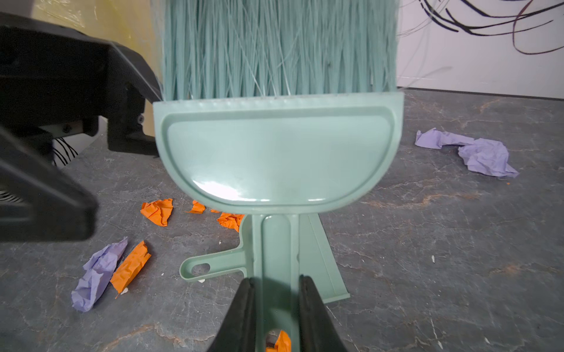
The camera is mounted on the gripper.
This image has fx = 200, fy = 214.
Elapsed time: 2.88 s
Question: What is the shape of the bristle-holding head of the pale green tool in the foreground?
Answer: Roughly a half-oval with a flat upper edge

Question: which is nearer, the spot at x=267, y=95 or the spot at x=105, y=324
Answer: The spot at x=267, y=95, I think.

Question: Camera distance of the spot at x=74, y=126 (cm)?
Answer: 13.7cm from the camera.

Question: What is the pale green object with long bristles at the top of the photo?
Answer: A hand brush

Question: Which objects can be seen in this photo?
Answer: A brush, a dustpan, crumpled orange and purple paper, cables and gripper parts

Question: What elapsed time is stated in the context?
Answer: The stated elapsed time is 2.88 s.

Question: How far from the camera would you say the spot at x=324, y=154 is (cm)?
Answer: 9.0cm, roughly.

